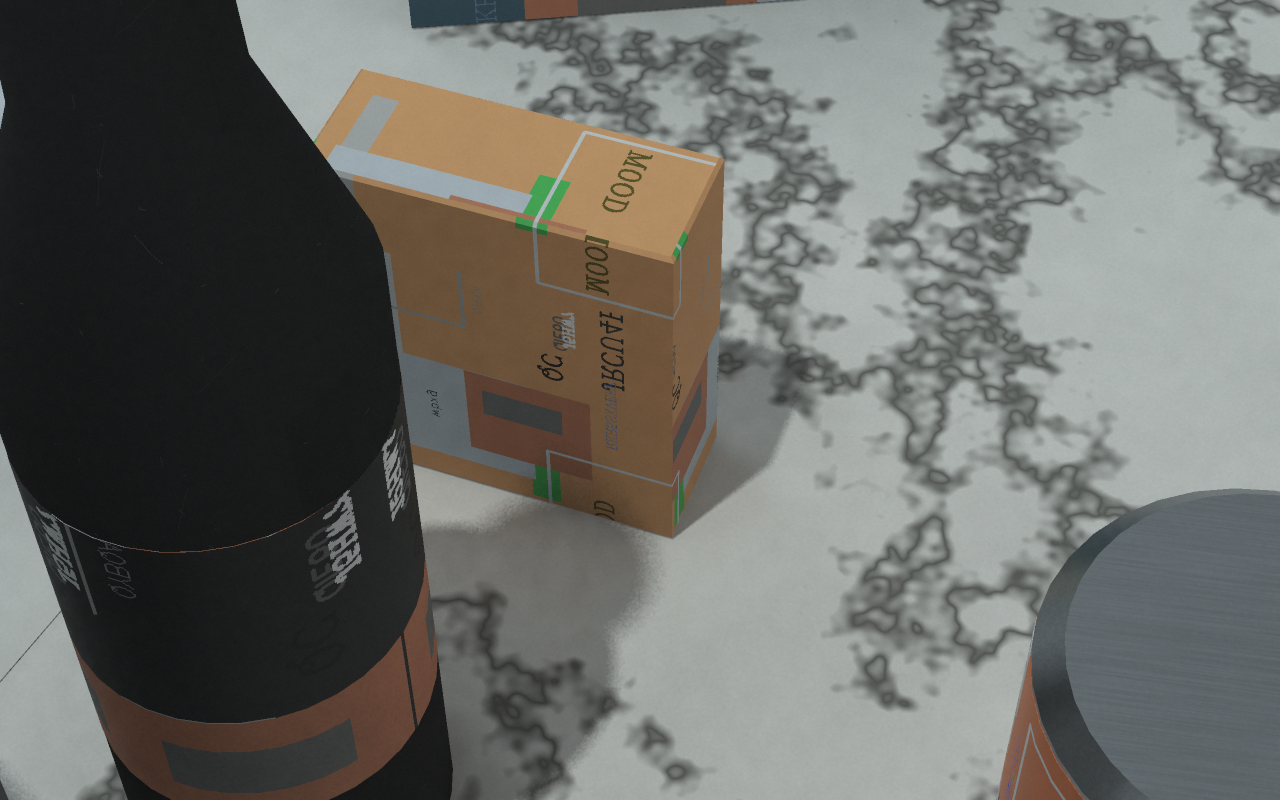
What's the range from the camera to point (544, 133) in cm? Around 43.1 centimeters
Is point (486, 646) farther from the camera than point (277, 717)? Yes
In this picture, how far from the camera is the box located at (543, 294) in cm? Around 42.9 centimeters
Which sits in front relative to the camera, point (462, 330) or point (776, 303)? Point (462, 330)
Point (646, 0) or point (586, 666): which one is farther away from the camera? Point (646, 0)
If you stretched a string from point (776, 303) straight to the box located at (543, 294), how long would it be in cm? Around 9.9 centimeters
